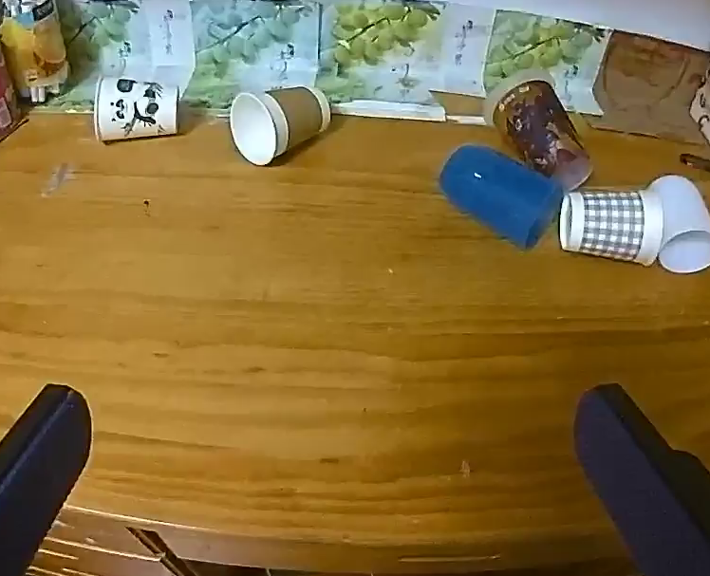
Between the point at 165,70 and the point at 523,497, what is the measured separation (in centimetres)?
62.1

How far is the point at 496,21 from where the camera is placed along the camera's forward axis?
62.9 cm

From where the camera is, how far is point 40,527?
0.278 ft

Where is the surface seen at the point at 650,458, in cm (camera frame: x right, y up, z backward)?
(4.9, -2.9, -8.5)

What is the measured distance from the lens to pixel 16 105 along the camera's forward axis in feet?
1.903

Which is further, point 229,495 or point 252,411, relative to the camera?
point 252,411

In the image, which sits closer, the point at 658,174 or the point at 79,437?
the point at 79,437

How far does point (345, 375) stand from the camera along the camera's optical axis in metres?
0.421

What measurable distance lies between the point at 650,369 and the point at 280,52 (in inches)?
21.30

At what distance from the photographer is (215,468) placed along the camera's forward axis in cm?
36.7

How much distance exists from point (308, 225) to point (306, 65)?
10.76 inches

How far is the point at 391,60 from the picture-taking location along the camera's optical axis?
676mm

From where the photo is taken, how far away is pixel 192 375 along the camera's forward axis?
410 millimetres

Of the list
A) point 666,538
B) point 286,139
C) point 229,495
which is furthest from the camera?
point 286,139

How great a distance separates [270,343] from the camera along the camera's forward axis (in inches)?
17.09

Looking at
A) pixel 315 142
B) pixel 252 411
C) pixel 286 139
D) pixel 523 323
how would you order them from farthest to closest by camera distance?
1. pixel 315 142
2. pixel 286 139
3. pixel 523 323
4. pixel 252 411

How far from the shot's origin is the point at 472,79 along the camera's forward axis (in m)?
0.692

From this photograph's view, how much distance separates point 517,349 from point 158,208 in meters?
0.339

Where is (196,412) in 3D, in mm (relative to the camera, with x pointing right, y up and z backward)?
(-109, -88, -391)

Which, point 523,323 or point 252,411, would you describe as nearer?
point 252,411

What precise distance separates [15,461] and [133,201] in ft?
1.567

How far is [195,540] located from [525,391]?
0.840 ft

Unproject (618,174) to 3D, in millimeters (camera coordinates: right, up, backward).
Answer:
(296, 120, -597)
